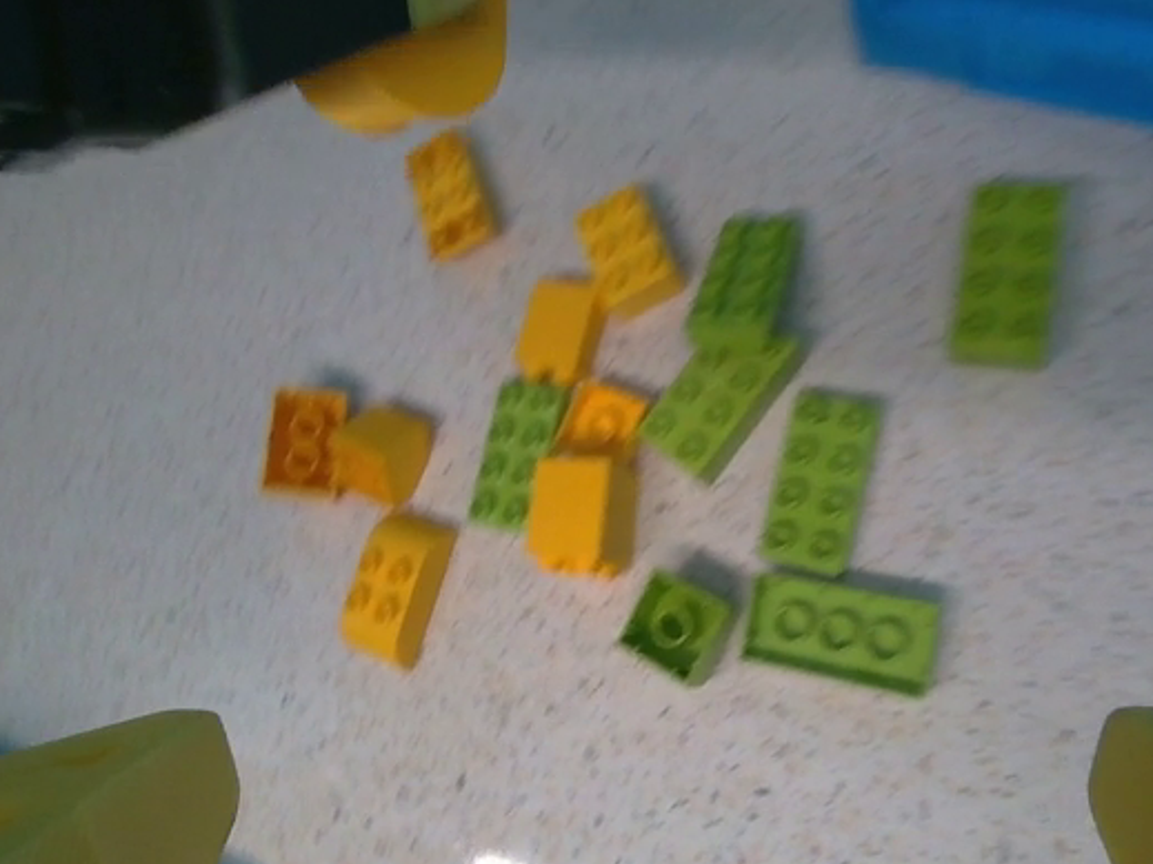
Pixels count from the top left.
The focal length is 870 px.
**Check the length of the long green brick.
A) 1.5cm
B) 0.7cm
C) 3.2cm
D) 6.7cm**
D

**What's the grasp width for the long green brick?
A) 3.2cm
B) 6.9cm**
A

**What's the camera depth reading for the long green brick?
A) 15.1cm
B) 29.9cm**
B

